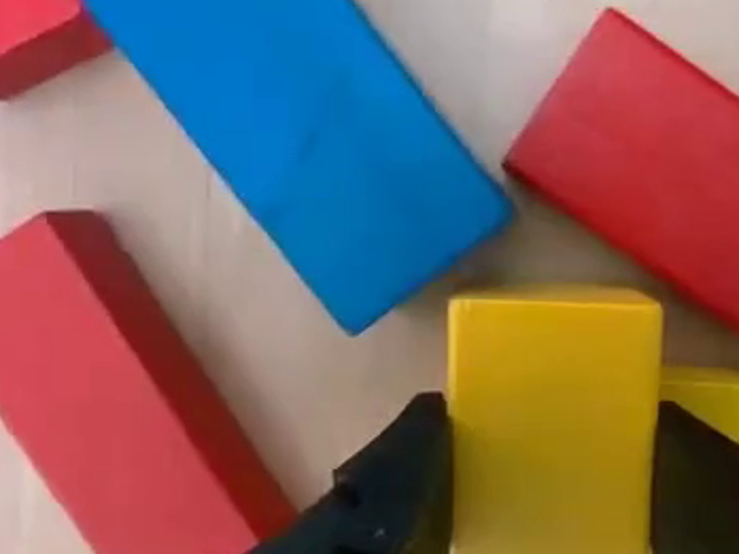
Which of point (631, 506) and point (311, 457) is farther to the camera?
point (311, 457)

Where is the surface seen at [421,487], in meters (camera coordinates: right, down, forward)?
(0.006, 0.023, 0.074)

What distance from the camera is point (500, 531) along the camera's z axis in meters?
0.089

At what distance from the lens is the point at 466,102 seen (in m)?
0.121

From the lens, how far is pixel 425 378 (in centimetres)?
12.7

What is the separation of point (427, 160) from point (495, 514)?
5.1 centimetres

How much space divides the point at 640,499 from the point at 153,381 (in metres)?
0.083

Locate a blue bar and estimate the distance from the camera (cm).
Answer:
[298,117], 10.4 cm

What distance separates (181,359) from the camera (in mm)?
134

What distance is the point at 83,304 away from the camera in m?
0.126

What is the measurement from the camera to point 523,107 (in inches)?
4.68

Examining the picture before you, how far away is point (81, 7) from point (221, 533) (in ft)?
0.294

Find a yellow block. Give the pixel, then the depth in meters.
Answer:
[551,455], 0.087 meters

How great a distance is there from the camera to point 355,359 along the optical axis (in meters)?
0.130

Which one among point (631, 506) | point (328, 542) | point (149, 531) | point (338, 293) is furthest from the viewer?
point (149, 531)

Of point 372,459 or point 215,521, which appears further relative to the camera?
point 215,521

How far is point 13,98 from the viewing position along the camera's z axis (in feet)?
0.459

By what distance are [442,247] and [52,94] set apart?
0.268 ft

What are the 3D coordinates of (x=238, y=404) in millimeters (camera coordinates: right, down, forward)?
(-24, 24, 136)
